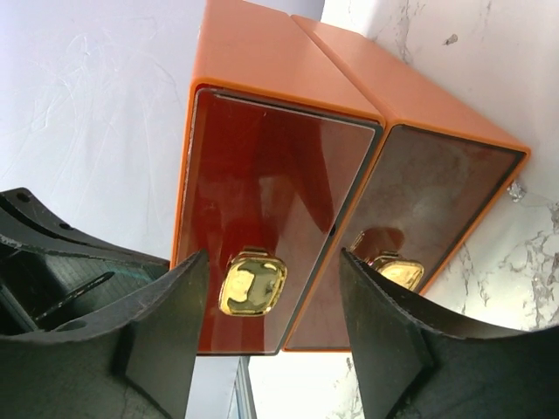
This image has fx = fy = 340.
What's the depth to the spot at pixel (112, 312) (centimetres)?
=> 8.3cm
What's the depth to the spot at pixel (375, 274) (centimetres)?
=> 11.2cm
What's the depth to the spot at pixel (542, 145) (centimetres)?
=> 14.7cm
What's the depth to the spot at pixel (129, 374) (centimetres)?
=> 6.8cm
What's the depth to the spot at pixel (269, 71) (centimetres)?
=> 13.3cm
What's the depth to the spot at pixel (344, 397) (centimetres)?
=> 28.5cm
